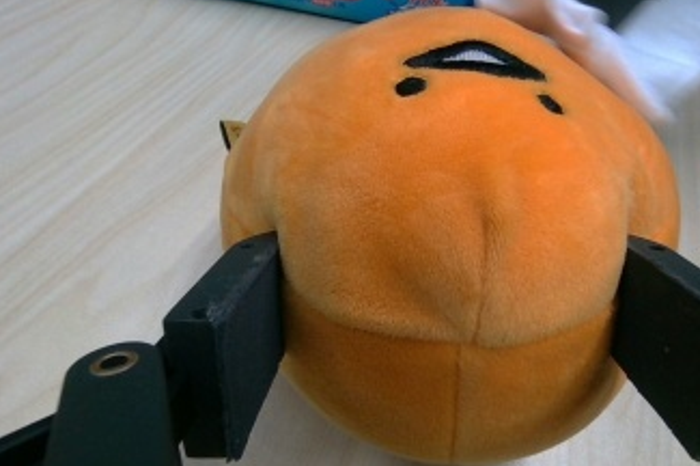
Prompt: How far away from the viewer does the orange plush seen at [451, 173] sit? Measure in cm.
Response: 7.4 cm

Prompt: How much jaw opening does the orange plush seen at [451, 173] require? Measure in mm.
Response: 91 mm

